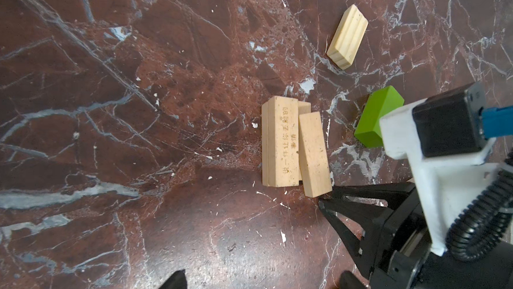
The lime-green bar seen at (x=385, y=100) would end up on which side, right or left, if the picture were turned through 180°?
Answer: Left.
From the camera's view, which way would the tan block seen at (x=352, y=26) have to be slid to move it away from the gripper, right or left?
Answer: Right.
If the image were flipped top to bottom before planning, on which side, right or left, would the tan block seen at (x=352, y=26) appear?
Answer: Right.
